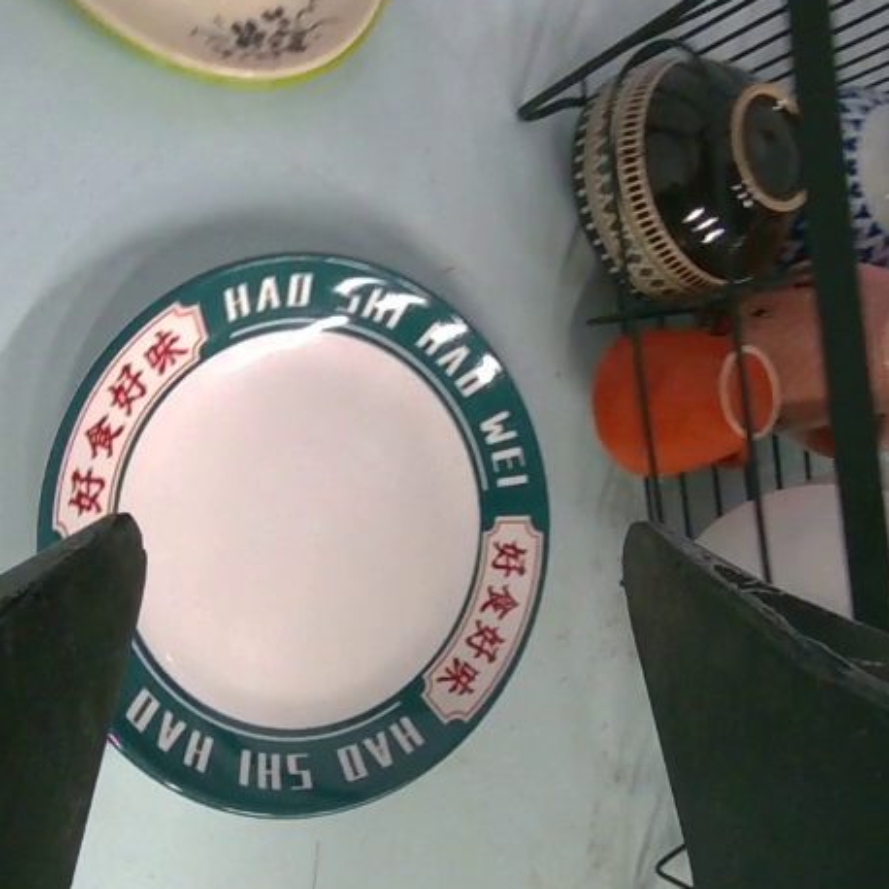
The orange cup located at (x=695, y=431) has a width of 7.4 cm.
The orange cup located at (x=695, y=431) lies at roughly 33.2 cm from the camera.
